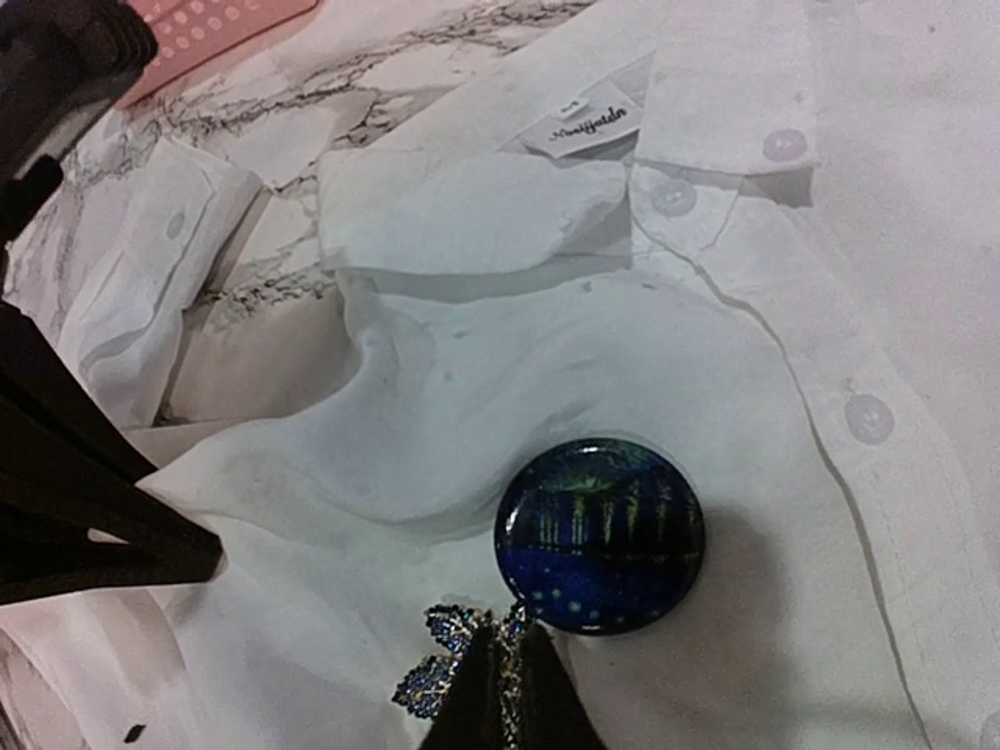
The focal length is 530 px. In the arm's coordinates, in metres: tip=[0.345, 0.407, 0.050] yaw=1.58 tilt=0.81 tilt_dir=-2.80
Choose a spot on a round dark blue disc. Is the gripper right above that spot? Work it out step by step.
Round dark blue disc: at (599, 535)
Going straight down, the gripper lands at: (508, 647)
Offset right in the image ~ 0.016 m
Offset up in the image ~ 0.022 m
Image right, in the arm's axes = (cos(yaw), sin(yaw)) = (cos(1.58), sin(1.58)) = (-0.009, 1.000)
Image up, in the arm's axes = (-sin(yaw), cos(yaw)) = (-1.000, -0.009)
Move = offset right * image right + offset up * image up = 0.016 * (-0.009, 1.000) + 0.022 * (-1.000, -0.009) = (-0.022, 0.016) m
Target = tip + move = (0.345, 0.407) + (-0.022, 0.016) = (0.323, 0.423) m
Length of the move = sqrt((-0.022)**2 + 0.016**2) = 0.027 m
Lined up (within 0.02 m)? 0.027 >= 0.02, so no
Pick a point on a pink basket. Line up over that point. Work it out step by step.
Pink basket: at (196, 30)
Going straight down, the gripper lands at: (508, 647)
Offset right in the image ~ -0.172 m
Offset up in the image ~ 0.279 m
Image right, in the arm's axes = (cos(yaw), sin(yaw)) = (cos(1.58), sin(1.58)) = (-0.009, 1.000)
Image up, in the arm's axes = (-sin(yaw), cos(yaw)) = (-1.000, -0.009)
Move = offset right * image right + offset up * image up = -0.172 * (-0.009, 1.000) + 0.279 * (-1.000, -0.009) = (-0.277, -0.175) m
Target = tip + move = (0.345, 0.407) + (-0.277, -0.175) = (0.068, 0.232) m
Length of the move = sqrt((-0.277)**2 + (-0.175)**2) = 0.328 m
Already lined up (within 0.02 m)? 0.328 >= 0.02, so no
